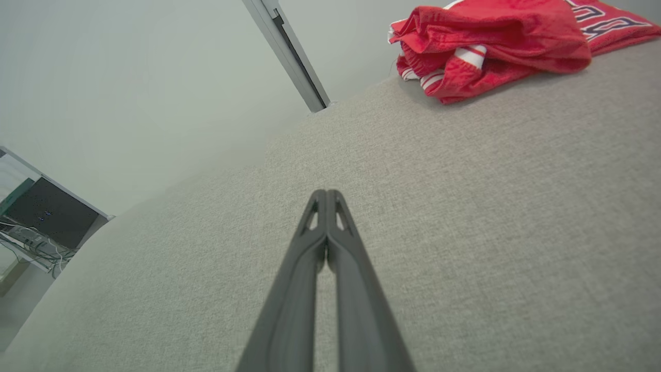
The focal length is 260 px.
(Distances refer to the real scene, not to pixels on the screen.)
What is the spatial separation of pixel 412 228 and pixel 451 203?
0.03 m

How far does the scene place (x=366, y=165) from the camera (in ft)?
0.82

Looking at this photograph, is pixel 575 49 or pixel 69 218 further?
pixel 69 218

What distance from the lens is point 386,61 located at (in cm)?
63.1

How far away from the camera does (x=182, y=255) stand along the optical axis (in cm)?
29.5

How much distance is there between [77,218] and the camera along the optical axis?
5.692ft

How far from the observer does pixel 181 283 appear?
10.30 inches

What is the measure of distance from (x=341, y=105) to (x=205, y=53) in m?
0.44

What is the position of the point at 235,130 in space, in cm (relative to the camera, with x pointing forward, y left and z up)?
(76.0, 28.3, 15.5)

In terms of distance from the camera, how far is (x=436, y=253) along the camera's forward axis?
0.543 ft

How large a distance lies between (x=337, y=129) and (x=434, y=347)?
26.1cm

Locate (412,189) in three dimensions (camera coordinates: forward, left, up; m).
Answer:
(0.206, -0.069, -0.006)

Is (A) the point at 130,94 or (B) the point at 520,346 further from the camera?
(A) the point at 130,94

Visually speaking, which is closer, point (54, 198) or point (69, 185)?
point (69, 185)

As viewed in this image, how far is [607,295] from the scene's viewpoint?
4.56 inches

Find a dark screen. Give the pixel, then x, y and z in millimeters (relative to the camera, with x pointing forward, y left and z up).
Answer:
(49,211), at (1550, 1813, -194)

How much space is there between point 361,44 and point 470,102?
444 mm

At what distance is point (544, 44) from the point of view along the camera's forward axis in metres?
0.20
